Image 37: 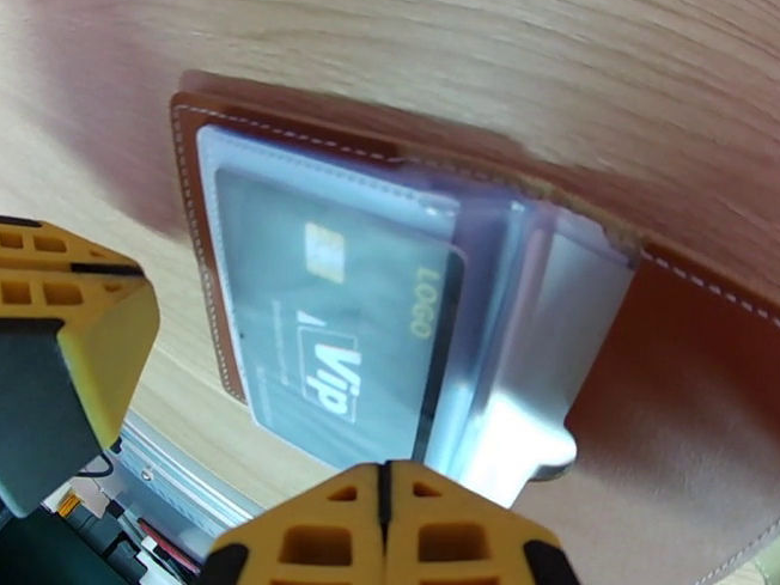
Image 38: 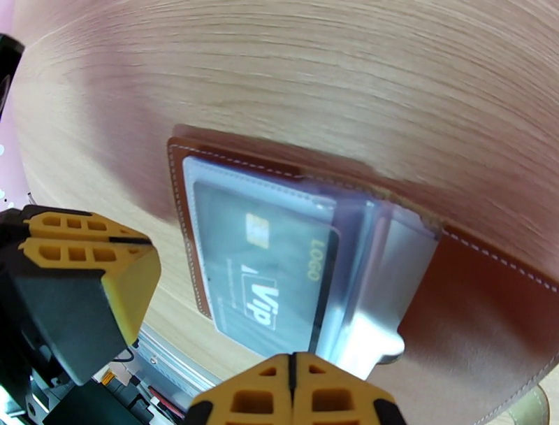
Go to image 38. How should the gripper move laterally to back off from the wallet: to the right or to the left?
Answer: Left
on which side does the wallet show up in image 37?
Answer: Right
